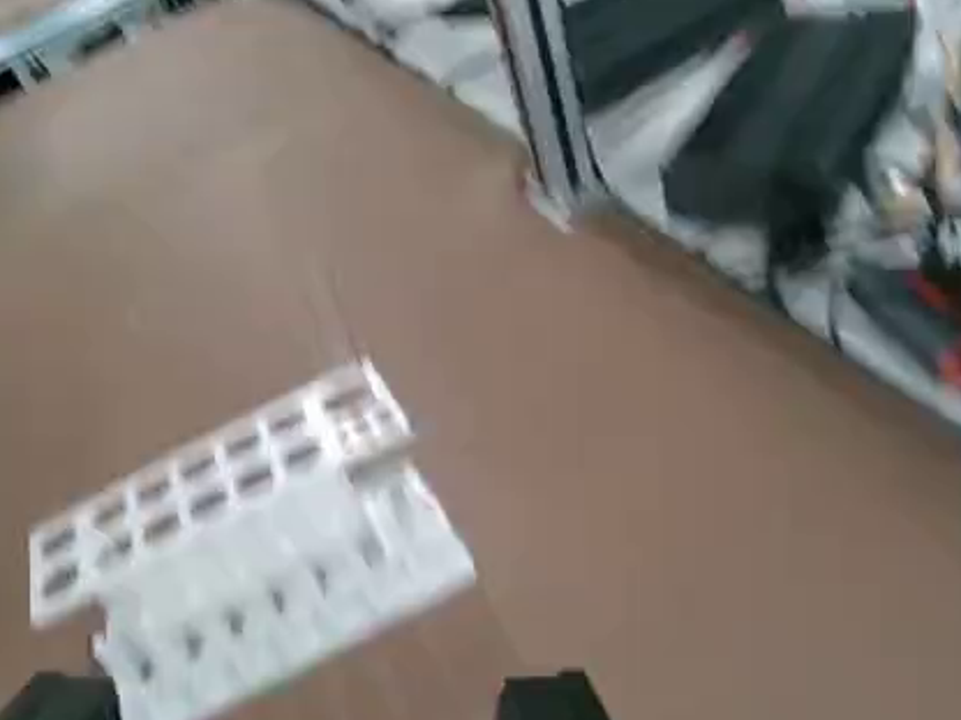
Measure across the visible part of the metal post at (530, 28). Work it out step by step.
True size ~ 4.8 cm
Edges: (499, 36), (562, 21)
Size in pixels = sqrt((562 - 499)**2 + (36 - 21)**2) = 65 px
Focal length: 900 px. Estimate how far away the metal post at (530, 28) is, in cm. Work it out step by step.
Distance from the camera = focal length * true size / size in pixels = 900 * 4.8 / 65 = 66.5 cm
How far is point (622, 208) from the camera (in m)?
0.723
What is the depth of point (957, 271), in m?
0.522
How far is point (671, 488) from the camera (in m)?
0.503
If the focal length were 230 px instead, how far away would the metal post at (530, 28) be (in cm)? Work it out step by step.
Distance from the camera = focal length * true size / size in pixels = 230 * 4.8 / 65 = 17.0 cm
